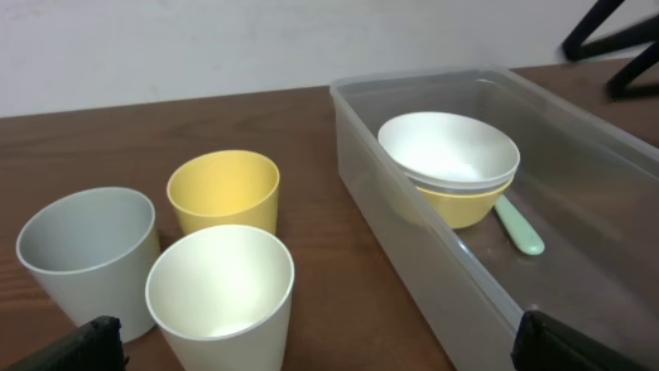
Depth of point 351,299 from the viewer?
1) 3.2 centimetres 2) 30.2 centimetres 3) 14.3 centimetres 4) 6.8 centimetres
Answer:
2
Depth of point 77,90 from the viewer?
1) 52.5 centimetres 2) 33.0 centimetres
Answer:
1
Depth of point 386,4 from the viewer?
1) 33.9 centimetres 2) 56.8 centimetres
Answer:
2
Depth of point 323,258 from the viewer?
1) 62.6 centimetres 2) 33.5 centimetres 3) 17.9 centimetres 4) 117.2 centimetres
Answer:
2
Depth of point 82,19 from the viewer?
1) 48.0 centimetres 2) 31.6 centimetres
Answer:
1
